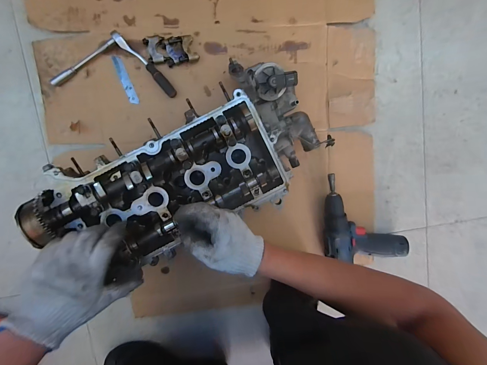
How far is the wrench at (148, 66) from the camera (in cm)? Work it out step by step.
Edges: (111, 31), (176, 96)
Actual size across the line of sight: about 17.4 cm
Size in pixels = sqrt((176 - 111)^2 + (96 - 31)^2) = 92 px
Focal length: about 260 px
Depth = focal length * actual size / size in pixels = 260 * 17.4 / 92 = 49.2 cm
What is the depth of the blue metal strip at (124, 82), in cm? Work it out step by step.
Edges: (114, 55), (136, 104)
Actual size across the line of sight: about 10.5 cm
Size in pixels = sqrt((136 - 114)^2 + (104 - 55)^2) = 54 px
Depth = focal length * actual size / size in pixels = 260 * 10.5 / 54 = 50.6 cm
